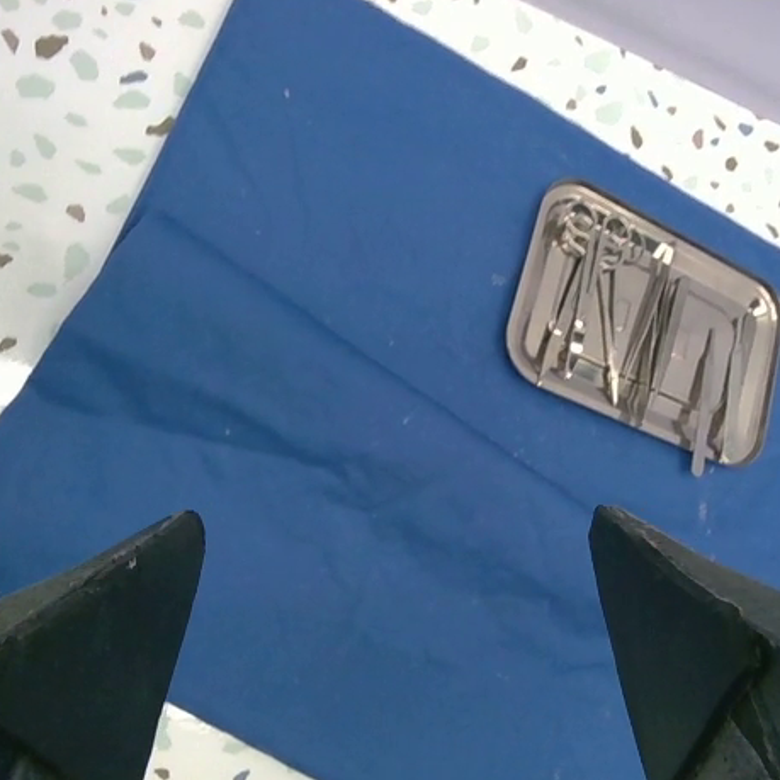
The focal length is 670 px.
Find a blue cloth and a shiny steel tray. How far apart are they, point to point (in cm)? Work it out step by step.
Blue cloth: pixel (281, 364), depth ≈ 40.5 cm
Shiny steel tray: pixel (633, 322), depth ≈ 51.0 cm
Difference in the image plane ≈ 25.0 cm
Depth difference = 51.0 − 40.5 = 10.5 cm
Distance = √(difference in the image plane² + depth difference²) = √(25.0² + 10.5²) = 27.1 cm
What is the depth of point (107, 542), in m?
0.364
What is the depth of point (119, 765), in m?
0.107
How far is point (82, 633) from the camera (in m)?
0.095
